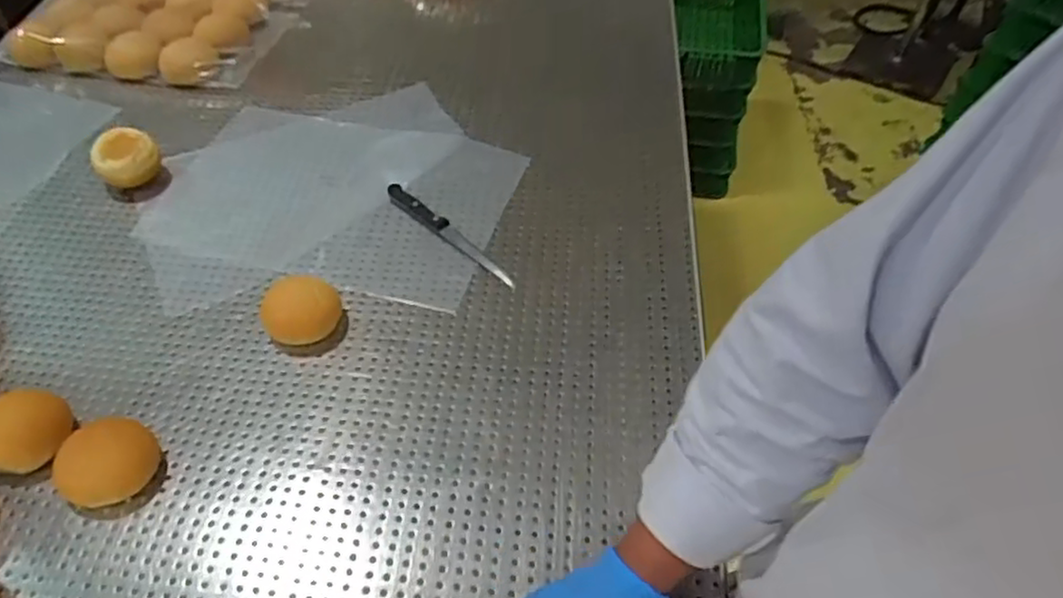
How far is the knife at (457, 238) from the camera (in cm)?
80.3
